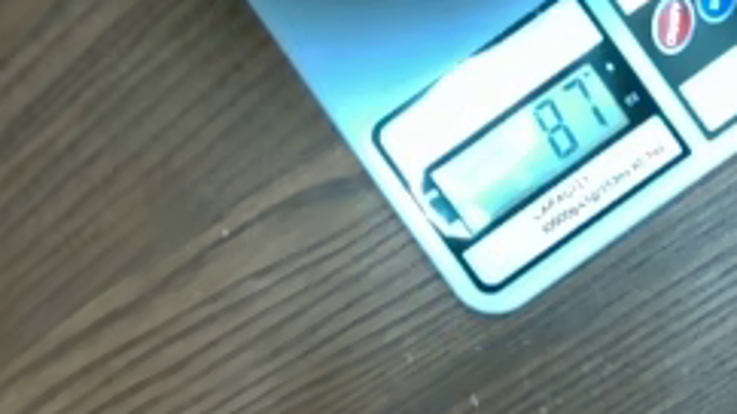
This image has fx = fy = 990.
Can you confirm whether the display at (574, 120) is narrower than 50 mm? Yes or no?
yes

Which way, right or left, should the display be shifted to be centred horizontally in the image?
left

